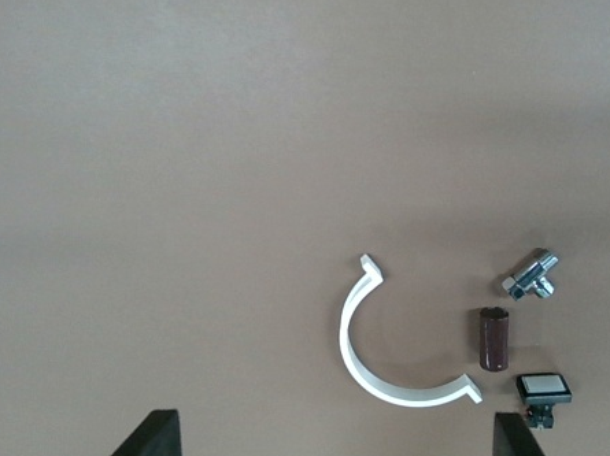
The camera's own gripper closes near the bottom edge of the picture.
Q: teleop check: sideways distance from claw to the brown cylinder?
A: Right by 132 mm.
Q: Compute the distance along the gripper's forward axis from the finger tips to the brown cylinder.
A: About 366 mm.
